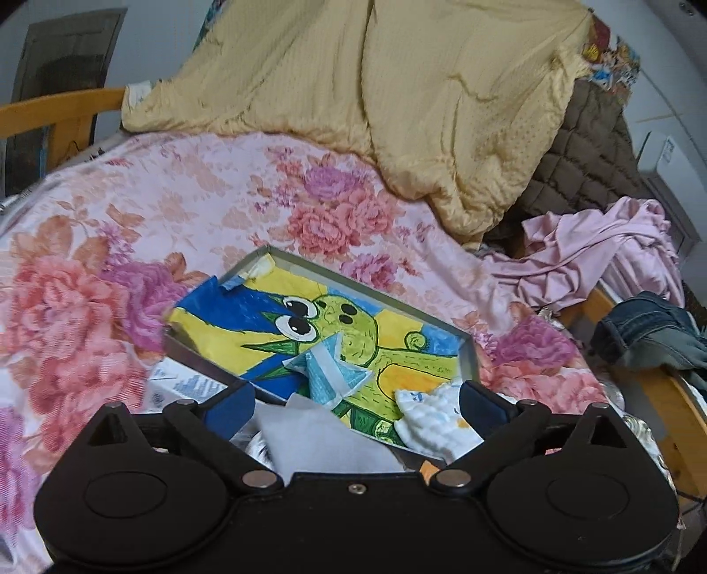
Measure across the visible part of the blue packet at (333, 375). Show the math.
Actual span ≈ 6.1 cm
Edge pixels: (311, 347), (349, 396)
Span in pixels = √((349 − 311)² + (396 − 347)²) = 62 px
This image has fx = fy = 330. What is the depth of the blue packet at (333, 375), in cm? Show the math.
Distance from the camera = focal length × actual span / span in pixels = 330 × 6.1 / 62 = 32.5 cm
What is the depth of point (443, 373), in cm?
44.8
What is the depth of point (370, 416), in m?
0.348
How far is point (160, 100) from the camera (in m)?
0.608
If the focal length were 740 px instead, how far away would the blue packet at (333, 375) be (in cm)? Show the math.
Distance from the camera = focal length × actual span / span in pixels = 740 × 6.1 / 62 = 72.8 cm
